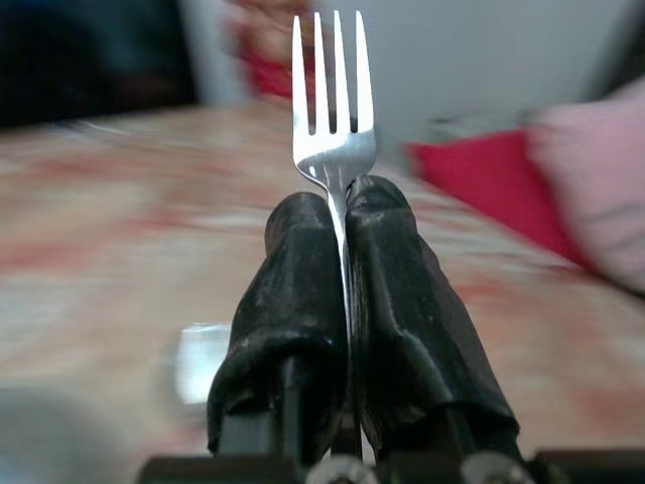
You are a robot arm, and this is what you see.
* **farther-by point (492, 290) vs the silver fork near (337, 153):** 9.0 inches
